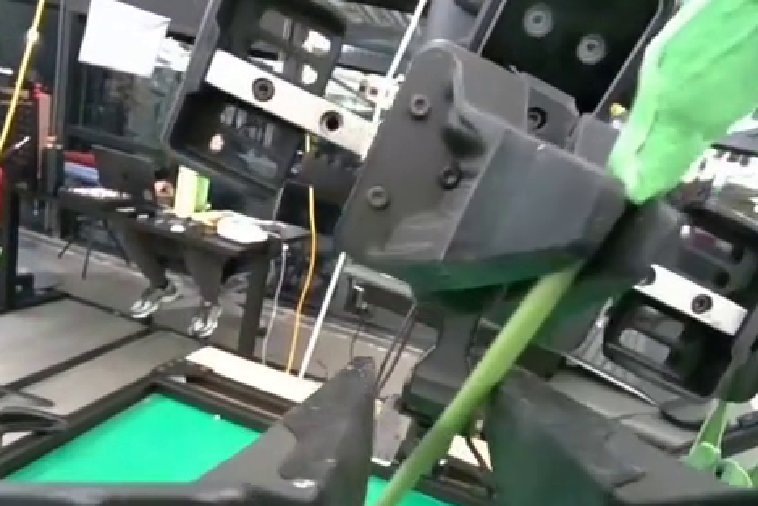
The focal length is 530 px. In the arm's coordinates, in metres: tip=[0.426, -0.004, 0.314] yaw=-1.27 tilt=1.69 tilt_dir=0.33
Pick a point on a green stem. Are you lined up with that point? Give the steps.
Green stem: at (529, 317)
Where the gripper would land if it went straight down: (432, 381)
Gap right in the image ≈ 0.012 m
Gap up in the image ≈ -0.008 m (measured parallel to the ground, though from here the point appears above the landing spot)
Image right, in the arm's axes = (cos(yaw), sin(yaw)) = (cos(-1.27), sin(-1.27)) = (0.296, -0.955)
Image up, in the arm's axes = (-sin(yaw), cos(yaw)) = (0.955, 0.296)
Move = gap right × image right + gap up × image up = 0.012 × (0.296, -0.955) + (-0.008) × (0.955, 0.296) = (-0.004, -0.014) m
Target = tip + move = (0.426, -0.004) + (-0.004, -0.014) = (0.422, -0.018) m
Distance to move = √((-0.004)² + (-0.014)²) = 0.015 m
Lined up (within 0.02 m)? 0.015 < 0.02, so yes
